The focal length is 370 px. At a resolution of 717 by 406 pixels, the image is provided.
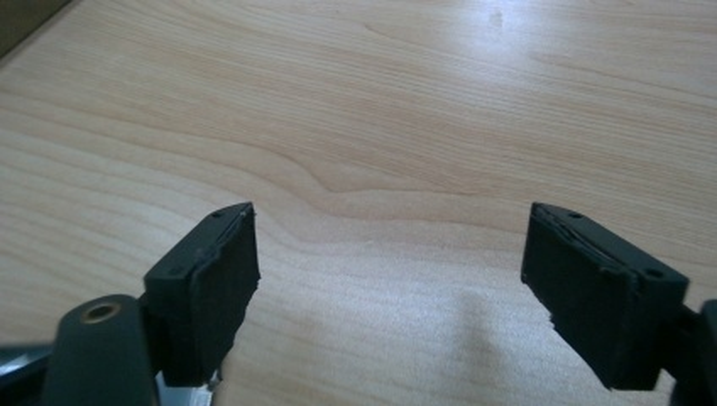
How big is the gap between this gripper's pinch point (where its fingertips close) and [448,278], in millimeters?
41

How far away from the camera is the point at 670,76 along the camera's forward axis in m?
0.177

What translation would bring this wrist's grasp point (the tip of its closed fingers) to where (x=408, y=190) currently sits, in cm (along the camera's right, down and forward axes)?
(1.3, -1.2, 4.3)

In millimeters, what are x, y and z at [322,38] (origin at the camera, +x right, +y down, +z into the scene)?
(-20, -92, 206)

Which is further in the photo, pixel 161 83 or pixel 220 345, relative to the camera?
pixel 161 83

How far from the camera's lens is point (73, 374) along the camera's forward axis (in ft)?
0.163

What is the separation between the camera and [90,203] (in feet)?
0.530

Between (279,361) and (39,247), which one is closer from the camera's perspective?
(279,361)

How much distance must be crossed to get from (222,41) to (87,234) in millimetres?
125

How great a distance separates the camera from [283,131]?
0.175 m

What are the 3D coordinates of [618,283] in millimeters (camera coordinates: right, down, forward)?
(46, 14, 65)

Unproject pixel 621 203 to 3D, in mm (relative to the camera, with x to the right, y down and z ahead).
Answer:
(106, 1, 147)

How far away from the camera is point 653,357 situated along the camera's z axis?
65 millimetres

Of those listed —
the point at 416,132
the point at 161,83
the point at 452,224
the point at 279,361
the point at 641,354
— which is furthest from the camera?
the point at 161,83

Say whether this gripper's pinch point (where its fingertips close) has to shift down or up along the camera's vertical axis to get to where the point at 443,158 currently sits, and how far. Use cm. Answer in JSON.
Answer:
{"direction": "up", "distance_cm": 2.6}

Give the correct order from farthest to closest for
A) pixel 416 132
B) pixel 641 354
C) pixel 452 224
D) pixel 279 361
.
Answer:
1. pixel 416 132
2. pixel 452 224
3. pixel 279 361
4. pixel 641 354

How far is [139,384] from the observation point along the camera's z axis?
48 millimetres

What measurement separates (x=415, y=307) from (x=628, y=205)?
0.096 metres

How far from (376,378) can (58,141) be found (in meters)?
0.188

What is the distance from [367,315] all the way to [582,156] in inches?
4.53

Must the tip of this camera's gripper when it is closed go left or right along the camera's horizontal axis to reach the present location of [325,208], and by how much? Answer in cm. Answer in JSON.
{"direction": "left", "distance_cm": 2.2}

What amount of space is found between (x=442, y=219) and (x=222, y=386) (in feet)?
0.329

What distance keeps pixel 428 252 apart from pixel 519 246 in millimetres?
35

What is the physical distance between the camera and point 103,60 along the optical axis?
0.209 m

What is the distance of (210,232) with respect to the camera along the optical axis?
0.260 feet

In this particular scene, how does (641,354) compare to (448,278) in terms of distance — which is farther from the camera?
(448,278)

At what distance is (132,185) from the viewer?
0.542 ft
